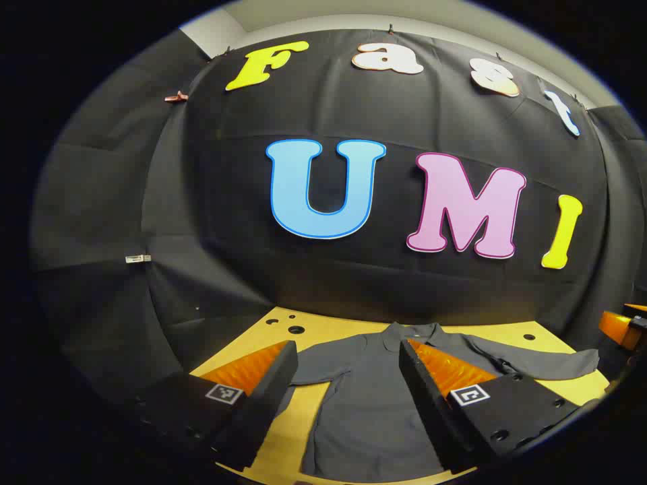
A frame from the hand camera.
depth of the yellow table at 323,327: 0.668 meters.
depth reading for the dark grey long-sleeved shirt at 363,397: 0.326 meters.
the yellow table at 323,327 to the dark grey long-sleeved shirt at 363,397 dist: 0.352 meters.
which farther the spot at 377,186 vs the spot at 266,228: The spot at 266,228.
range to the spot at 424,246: 0.545 meters.
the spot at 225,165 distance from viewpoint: 0.630 meters.
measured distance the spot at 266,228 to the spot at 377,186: 0.358 meters.
